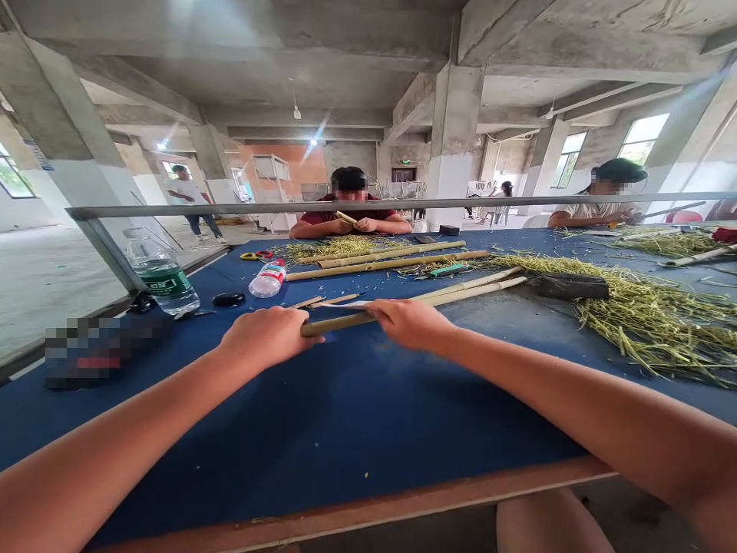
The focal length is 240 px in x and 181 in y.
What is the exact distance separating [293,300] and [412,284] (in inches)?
11.64

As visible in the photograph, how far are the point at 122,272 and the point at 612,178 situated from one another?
2305 millimetres

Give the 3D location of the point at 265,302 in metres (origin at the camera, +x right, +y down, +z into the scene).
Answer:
(-0.234, 0.078, 0.563)

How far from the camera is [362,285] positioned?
630mm

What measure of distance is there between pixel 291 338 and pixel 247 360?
5.8 centimetres

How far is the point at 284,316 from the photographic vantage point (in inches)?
13.01

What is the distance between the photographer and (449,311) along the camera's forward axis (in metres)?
0.478

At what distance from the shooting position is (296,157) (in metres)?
7.392

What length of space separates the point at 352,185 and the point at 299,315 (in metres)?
1.118

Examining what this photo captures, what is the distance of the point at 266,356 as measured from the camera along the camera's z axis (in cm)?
29.1

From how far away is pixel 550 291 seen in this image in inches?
20.77

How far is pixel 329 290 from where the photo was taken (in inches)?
23.80

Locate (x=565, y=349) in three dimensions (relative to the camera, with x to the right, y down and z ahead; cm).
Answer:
(30.8, 15.3, 36.2)

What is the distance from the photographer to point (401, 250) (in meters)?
0.871

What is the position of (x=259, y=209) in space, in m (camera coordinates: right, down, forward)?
(-0.465, -0.386, 1.061)

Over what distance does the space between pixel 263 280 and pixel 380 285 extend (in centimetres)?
28.5

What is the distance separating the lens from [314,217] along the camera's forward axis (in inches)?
53.32
